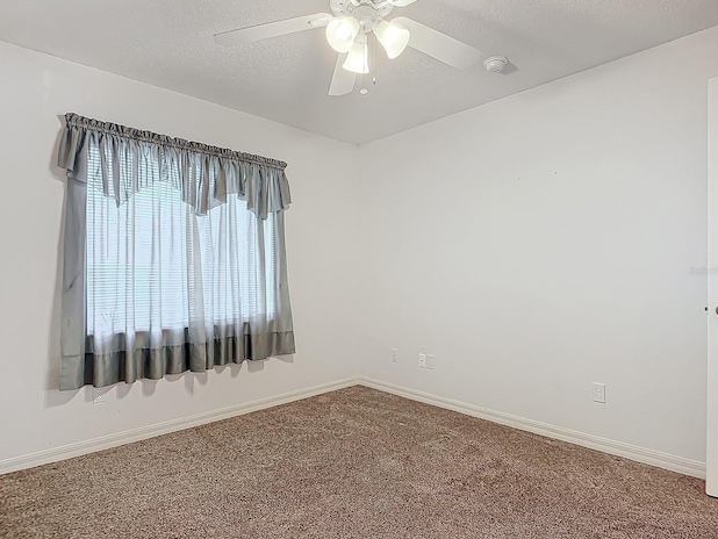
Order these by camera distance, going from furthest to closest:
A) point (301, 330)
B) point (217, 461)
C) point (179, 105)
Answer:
point (301, 330) → point (179, 105) → point (217, 461)

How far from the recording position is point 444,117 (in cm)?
358

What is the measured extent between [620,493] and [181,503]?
2148 millimetres

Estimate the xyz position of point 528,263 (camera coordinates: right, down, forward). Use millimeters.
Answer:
(1195, -45, 3038)

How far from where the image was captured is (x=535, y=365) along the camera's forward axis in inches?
118

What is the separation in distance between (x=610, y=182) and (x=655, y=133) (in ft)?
1.13

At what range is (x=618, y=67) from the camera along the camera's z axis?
2.62 metres

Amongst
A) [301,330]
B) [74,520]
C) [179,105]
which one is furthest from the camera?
[301,330]

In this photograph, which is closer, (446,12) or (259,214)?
(446,12)

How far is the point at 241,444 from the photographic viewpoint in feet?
9.12

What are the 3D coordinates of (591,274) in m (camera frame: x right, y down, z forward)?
(1.47, 0.03, 2.72)

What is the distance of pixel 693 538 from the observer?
69.5 inches

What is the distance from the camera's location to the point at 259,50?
2.50 meters

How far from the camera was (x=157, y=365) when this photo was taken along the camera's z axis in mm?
2859

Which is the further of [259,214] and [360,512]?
[259,214]

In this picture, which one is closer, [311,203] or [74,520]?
[74,520]

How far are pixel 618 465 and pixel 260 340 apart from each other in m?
2.53

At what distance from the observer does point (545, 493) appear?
213 cm

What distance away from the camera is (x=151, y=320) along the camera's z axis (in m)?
2.85

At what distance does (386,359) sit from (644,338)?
2140 millimetres

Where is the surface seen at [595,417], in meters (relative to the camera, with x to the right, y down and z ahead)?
(1.48, 0.93, 2.68)

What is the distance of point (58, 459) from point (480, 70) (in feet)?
11.5

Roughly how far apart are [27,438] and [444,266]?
299cm
